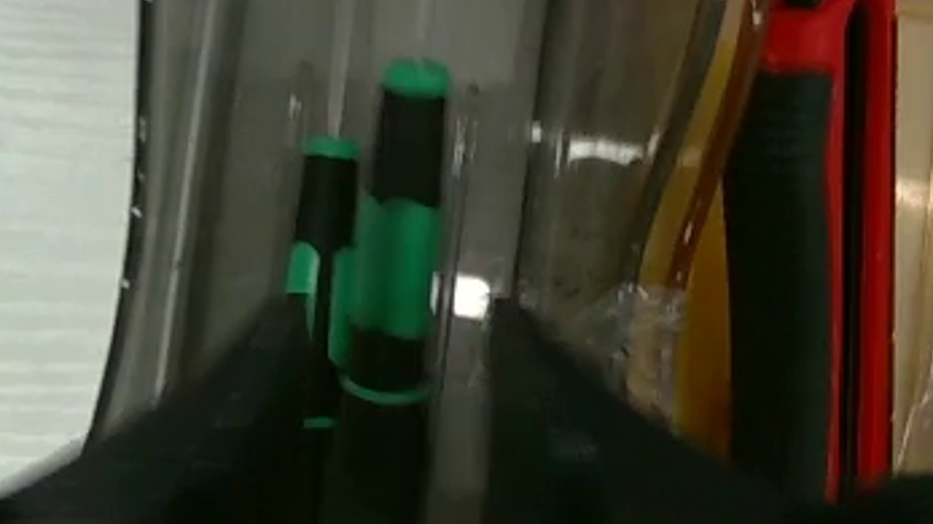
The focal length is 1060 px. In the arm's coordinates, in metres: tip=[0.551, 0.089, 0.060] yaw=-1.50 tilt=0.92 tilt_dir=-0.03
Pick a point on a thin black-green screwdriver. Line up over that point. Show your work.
Thin black-green screwdriver: at (377, 485)
Going straight down, the gripper lands at: (392, 317)
Error right in the image ≈ -0.003 m
Error up in the image ≈ -0.023 m
Image right, in the arm's axes = (cos(yaw), sin(yaw)) = (cos(-1.50), sin(-1.50)) = (0.071, -0.997)
Image up, in the arm's axes = (-sin(yaw), cos(yaw)) = (0.997, 0.071)
Move = error right * image right + error up * image up = -0.003 * (0.071, -0.997) + (-0.023) * (0.997, 0.071) = (-0.023, 0.001) m
Goal = tip + move = (0.551, 0.089) + (-0.023, 0.001) = (0.528, 0.090) m
Distance to move = sqrt((-0.023)^2 + 0.001^2) = 0.023 m
Already lined up (within 0.02 m)? 0.023 >= 0.02, so no
